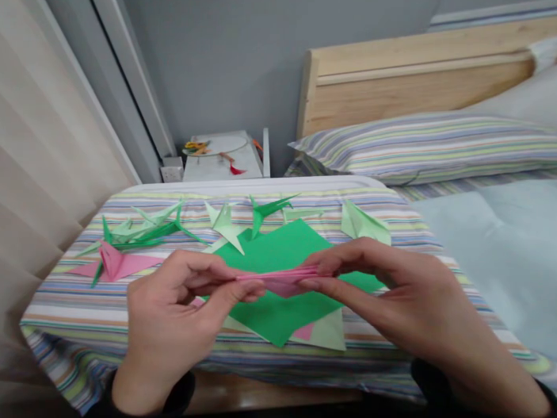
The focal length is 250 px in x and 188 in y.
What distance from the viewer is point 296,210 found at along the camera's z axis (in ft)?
1.250

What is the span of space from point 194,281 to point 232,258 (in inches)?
5.10

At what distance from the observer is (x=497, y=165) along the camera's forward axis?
32.71 inches

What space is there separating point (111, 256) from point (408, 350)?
30.3cm

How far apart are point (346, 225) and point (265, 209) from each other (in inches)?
4.49

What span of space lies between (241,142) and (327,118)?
354 millimetres

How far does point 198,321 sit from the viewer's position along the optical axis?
0.492 feet

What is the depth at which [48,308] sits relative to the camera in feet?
0.735

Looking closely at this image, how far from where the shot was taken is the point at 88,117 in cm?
46.1

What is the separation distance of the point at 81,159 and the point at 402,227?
0.534 m

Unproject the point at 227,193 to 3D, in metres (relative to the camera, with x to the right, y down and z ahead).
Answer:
(-0.089, -0.035, 0.438)

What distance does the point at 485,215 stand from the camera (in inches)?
21.42

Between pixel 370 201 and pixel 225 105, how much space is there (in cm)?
96.7

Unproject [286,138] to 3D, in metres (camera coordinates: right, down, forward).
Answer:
(0.027, -0.450, 1.310)

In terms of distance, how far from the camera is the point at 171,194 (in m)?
0.429

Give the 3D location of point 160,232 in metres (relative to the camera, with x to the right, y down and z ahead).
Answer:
(-0.163, 0.042, 0.323)

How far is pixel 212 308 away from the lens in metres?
0.159

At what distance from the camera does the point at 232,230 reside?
0.345 meters
